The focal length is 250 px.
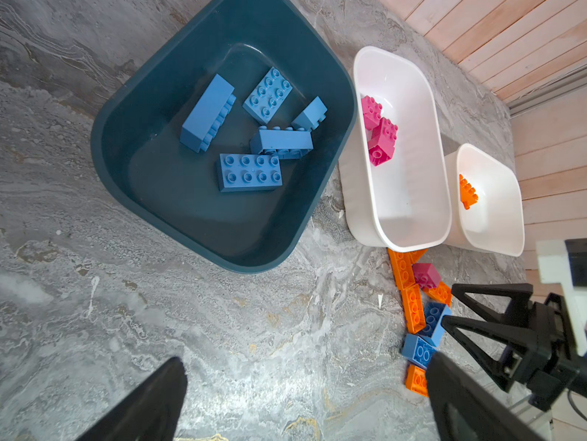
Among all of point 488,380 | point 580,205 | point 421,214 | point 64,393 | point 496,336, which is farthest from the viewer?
point 580,205

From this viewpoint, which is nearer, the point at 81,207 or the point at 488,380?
the point at 81,207

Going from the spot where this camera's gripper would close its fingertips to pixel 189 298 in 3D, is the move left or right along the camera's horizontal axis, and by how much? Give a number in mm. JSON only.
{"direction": "left", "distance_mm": 101}

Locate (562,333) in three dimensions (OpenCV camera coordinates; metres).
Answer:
(0.256, 0.099, 0.219)

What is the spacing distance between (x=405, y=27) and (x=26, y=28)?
0.541 m

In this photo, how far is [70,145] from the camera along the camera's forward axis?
210 mm

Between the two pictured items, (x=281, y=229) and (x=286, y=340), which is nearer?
(x=281, y=229)

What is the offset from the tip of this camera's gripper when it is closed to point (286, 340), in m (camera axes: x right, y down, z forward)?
(-0.011, 0.073, 0.182)

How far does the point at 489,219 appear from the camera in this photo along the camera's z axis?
20.55 inches

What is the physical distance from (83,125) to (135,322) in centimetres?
16.0

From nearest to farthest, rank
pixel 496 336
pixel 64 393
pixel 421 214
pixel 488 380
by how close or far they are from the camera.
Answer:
1. pixel 64 393
2. pixel 496 336
3. pixel 421 214
4. pixel 488 380

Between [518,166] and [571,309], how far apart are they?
0.681m

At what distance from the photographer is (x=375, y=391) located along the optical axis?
0.325m

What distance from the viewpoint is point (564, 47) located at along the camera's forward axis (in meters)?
0.549

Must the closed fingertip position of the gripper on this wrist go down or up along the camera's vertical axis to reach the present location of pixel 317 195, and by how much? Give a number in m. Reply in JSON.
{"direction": "up", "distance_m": 0.076}

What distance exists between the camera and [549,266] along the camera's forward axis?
0.671 ft

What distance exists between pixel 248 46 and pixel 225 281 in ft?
0.812

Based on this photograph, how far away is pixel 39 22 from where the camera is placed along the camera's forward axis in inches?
8.35

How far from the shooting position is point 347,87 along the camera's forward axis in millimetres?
284

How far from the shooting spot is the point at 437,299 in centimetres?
40.3

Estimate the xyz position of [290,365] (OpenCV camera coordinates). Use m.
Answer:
(-0.003, 0.152, 0.273)

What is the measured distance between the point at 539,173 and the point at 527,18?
0.368m

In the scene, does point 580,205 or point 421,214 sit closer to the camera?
point 421,214

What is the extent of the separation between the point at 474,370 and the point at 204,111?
59.7 cm

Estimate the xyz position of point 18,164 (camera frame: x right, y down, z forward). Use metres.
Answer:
(-0.204, -0.039, 0.194)

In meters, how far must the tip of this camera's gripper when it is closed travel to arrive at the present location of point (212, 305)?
0.174

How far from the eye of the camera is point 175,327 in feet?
0.744
